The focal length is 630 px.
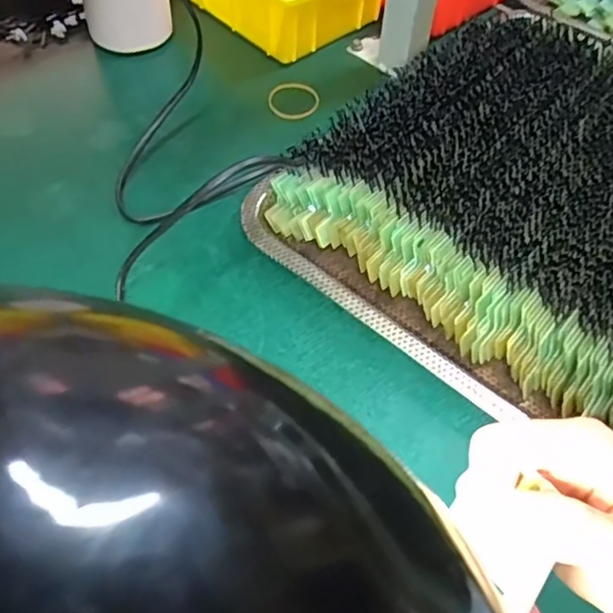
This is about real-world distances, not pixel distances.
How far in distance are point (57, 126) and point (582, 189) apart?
0.380 meters

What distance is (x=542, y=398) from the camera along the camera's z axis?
1.153 ft

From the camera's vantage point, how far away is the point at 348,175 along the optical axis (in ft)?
1.348

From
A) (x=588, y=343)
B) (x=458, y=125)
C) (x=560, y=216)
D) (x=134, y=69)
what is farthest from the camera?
(x=134, y=69)

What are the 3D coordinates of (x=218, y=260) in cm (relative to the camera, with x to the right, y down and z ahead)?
(-5.7, -3.0, 41.0)

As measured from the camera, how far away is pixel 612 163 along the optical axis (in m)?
0.416

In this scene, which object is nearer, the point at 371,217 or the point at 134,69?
the point at 371,217

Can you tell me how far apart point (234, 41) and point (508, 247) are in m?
0.324

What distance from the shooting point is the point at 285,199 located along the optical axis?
42.2 cm

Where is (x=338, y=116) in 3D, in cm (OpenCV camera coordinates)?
(2.3, -13.7, 45.3)

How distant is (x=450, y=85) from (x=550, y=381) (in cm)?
23.3

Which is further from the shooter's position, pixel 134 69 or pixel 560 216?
pixel 134 69

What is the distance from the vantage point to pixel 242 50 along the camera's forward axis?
54.9 centimetres

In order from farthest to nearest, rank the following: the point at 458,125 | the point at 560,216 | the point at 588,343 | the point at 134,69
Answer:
the point at 134,69
the point at 458,125
the point at 560,216
the point at 588,343

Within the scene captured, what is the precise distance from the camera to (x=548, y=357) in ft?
1.150

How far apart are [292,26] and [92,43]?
180 millimetres

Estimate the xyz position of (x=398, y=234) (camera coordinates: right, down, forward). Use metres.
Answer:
(0.057, -0.044, 0.387)

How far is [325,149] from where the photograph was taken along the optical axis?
425mm

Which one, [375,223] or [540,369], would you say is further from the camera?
[375,223]

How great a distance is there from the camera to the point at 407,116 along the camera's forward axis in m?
0.439

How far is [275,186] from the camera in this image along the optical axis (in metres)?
0.424

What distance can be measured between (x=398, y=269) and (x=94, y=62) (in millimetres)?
343

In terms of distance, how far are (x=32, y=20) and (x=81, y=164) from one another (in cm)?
19.0
